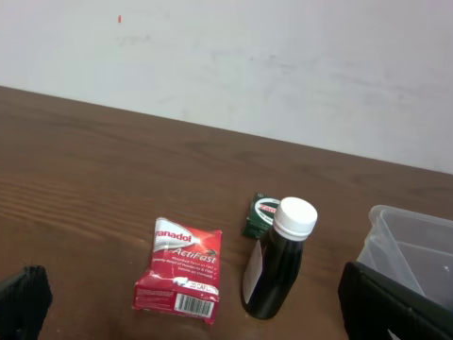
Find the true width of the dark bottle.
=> Approx. 4.0 centimeters.
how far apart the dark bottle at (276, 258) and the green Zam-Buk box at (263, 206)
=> Approx. 14.0 centimeters.
